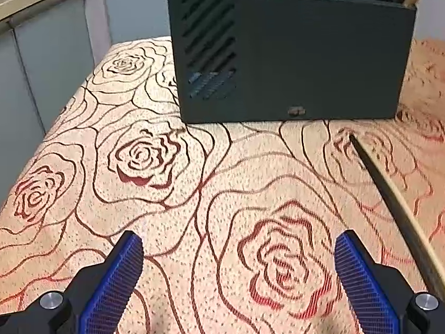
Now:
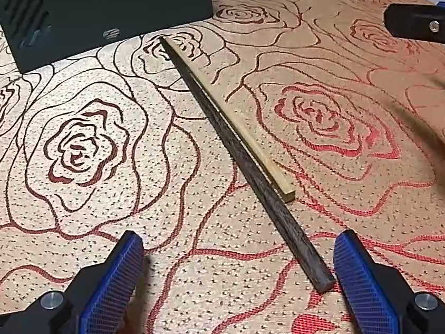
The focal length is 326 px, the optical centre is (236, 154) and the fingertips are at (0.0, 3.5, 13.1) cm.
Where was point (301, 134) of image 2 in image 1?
out of view
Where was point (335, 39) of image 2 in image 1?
out of view
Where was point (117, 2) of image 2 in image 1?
[314, 81]
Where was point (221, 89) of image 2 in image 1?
[423, 227]
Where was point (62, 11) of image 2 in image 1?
[254, 73]
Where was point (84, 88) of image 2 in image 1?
[276, 180]
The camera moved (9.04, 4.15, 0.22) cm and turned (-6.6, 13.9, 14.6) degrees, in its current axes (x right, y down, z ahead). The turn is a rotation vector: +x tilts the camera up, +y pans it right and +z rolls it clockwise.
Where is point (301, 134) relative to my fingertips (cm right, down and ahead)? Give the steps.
Same point in image 1: out of view, so can't triangulate
Depth by eye ≈ 17.6 cm
Right of the camera = (x − centre x) × depth / focal length = (301 − 236) × 17.6 / 326 = 3.5 cm
Down from the camera = (y − centre y) × depth / focal length = (134 − 154) × 17.6 / 326 = -1.1 cm
From the fingertips = (right, down, depth) − fingertips = (3.5, -1.1, 17.6) − (0.0, 3.5, 13.1) = (3.5, -4.6, 4.5) cm
If I closed now, would that point be between the fingertips? no
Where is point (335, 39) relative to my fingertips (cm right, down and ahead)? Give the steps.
Same point in image 1: out of view, so can't triangulate
Depth by eye ≈ 26.5 cm
Right of the camera ≈ 8.8 cm
Down from the camera ≈ -10.2 cm
From the fingertips = (right, down, depth) − fingertips = (8.8, -10.2, 26.5) − (0.0, 3.5, 13.1) = (8.8, -13.7, 13.4) cm
If I closed now, would that point be between the fingertips? no
